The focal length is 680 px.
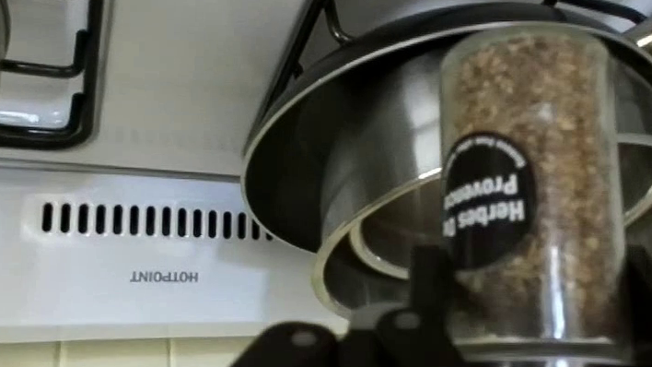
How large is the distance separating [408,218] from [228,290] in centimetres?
17.0

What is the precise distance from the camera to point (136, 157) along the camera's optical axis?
51.0 cm

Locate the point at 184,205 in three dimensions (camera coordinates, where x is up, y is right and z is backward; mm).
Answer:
(-17, -105, -521)

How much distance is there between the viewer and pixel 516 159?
14.9cm

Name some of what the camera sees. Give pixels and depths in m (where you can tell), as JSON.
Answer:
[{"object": "glass jar", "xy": [566, 111]}, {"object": "stovetop", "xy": [192, 27], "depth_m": 0.406}]

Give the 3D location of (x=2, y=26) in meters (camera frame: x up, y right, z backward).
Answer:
(0.067, -0.138, -0.313)

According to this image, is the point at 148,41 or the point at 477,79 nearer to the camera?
the point at 477,79

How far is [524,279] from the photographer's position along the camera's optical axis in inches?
5.51

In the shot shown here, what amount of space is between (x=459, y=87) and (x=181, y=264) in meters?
0.382

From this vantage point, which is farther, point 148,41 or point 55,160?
point 55,160

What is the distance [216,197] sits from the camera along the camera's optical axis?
53.2cm

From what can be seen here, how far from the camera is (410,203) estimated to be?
421 millimetres

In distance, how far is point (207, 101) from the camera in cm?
46.9

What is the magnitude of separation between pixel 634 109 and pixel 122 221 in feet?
1.174

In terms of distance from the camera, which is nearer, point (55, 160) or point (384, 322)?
point (384, 322)

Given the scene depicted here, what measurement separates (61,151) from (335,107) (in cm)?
22.3

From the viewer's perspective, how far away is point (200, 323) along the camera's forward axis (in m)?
0.510

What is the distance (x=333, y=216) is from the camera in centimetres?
31.6
